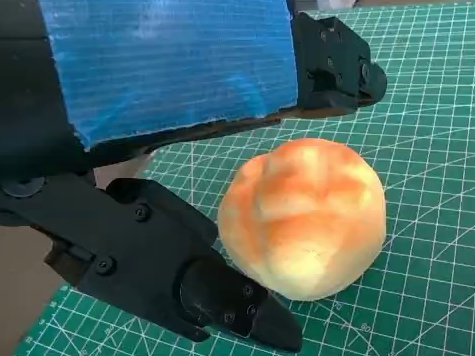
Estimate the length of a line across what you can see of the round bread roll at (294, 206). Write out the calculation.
True size ≈ 7.4 cm
Edges: (249, 161), (362, 274)
Size in pixels = sqrt((362 - 249)^2 + (274 - 161)^2) = 160 px
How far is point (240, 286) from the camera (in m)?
0.098
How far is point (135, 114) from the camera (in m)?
0.061
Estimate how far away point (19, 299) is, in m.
0.225
